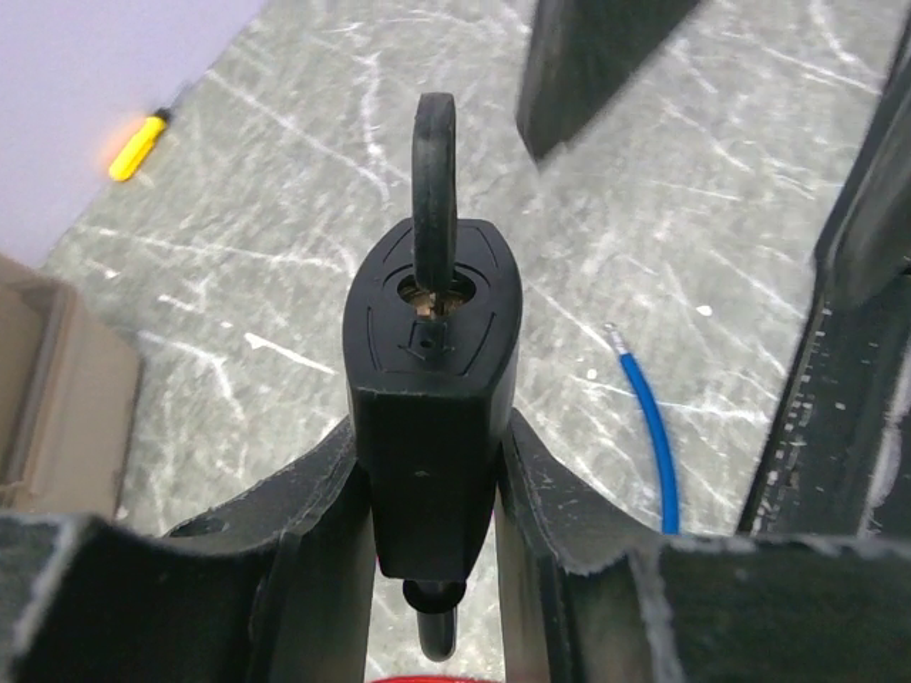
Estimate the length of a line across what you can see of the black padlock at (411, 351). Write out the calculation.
Actual size ≈ 2.6 cm
Endpoints: (344, 345), (515, 362)
Size in the image = √((515 − 344)² + (362 − 345)²) = 172 px
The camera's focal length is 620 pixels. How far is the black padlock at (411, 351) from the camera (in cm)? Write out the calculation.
Depth = focal length × actual size / size in the image = 620 × 2.6 / 172 = 9.4 cm
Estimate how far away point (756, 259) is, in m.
0.508
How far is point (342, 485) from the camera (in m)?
0.092
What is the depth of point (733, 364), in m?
0.472
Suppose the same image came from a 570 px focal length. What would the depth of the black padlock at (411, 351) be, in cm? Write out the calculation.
Depth = focal length × actual size / size in the image = 570 × 2.6 / 172 = 8.6 cm
